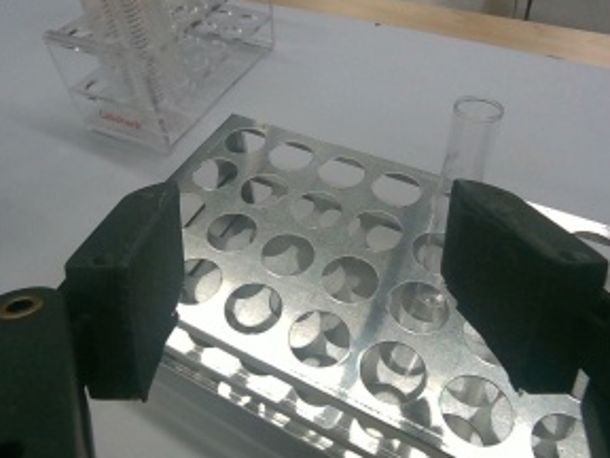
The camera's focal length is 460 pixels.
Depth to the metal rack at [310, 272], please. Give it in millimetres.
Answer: 155
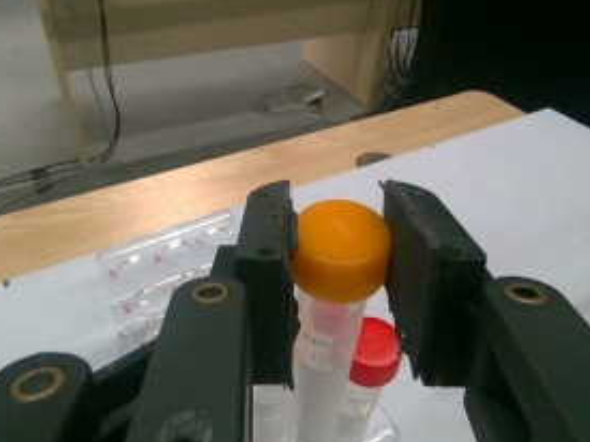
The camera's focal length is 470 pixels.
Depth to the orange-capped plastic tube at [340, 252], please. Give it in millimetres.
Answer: 97
